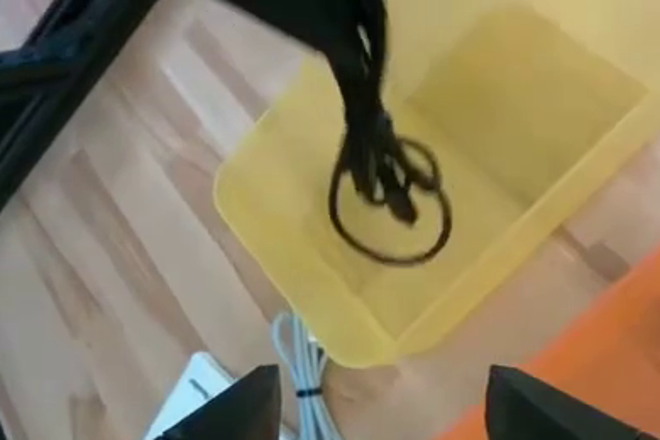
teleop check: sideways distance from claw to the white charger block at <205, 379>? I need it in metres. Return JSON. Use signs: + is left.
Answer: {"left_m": 0.091}
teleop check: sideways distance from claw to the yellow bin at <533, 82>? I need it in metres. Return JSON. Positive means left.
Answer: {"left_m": -0.086}
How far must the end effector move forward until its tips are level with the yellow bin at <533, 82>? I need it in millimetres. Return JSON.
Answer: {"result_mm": 199}
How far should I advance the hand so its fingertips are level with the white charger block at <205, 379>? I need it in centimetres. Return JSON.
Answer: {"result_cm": 19.8}
